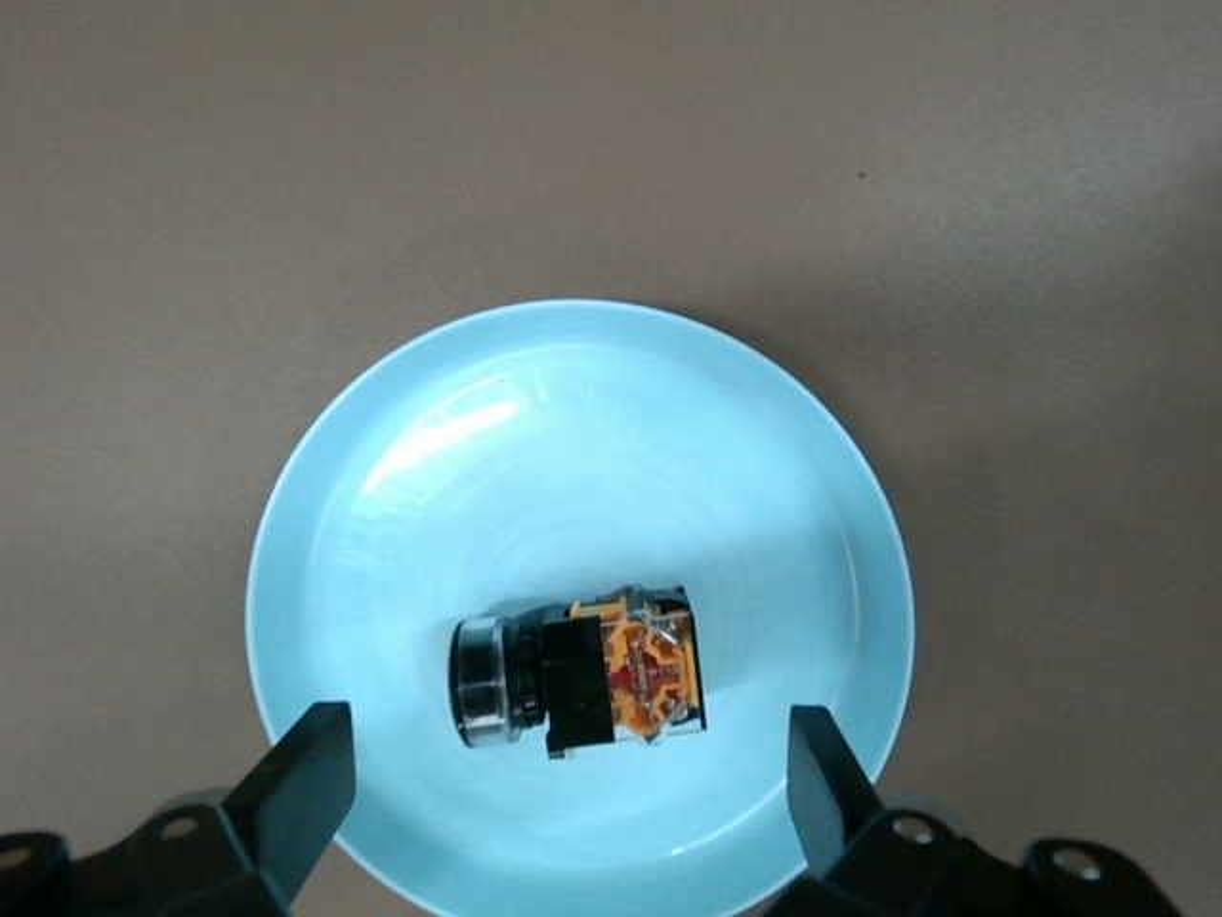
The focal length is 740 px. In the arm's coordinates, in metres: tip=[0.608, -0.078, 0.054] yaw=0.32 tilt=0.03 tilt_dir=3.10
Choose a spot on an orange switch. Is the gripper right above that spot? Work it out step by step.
Orange switch: at (583, 679)
Going straight down, the gripper lands at: (581, 695)
Error right in the image ≈ 0.001 m
Error up in the image ≈ 0.004 m
Image right, in the arm's axes = (cos(yaw), sin(yaw)) = (cos(0.32), sin(0.32)) = (0.949, 0.315)
Image up, in the arm's axes = (-sin(yaw), cos(yaw)) = (-0.315, 0.949)
Move = error right · image right + error up · image up = 0.001 · (0.949, 0.315) + 0.004 · (-0.315, 0.949) = (0.000, 0.004) m
New position = tip + move = (0.608, -0.078) + (0.000, 0.004) = (0.608, -0.074) m
Length of the move = √(0.000² + 0.004²) = 0.004 m
Lined up (within 0.02 m)? 0.004 < 0.02, so yes
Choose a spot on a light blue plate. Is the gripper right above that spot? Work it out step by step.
Light blue plate: at (573, 442)
Going straight down, the gripper lands at: (581, 695)
Error right in the image ≈ -0.003 m
Error up in the image ≈ 0.065 m
Image right, in the arm's axes = (cos(yaw), sin(yaw)) = (cos(0.32), sin(0.32)) = (0.949, 0.315)
Image up, in the arm's axes = (-sin(yaw), cos(yaw)) = (-0.315, 0.949)
Move = error right · image right + error up · image up = -0.003 · (0.949, 0.315) + 0.065 · (-0.315, 0.949) = (-0.023, 0.061) m
New position = tip + move = (0.608, -0.078) + (-0.023, 0.061) = (0.585, -0.017) m
Length of the move = √((-0.023)² + 0.061²) = 0.065 m
Lined up (within 0.02 m)? 0.065 ≥ 0.02, so no
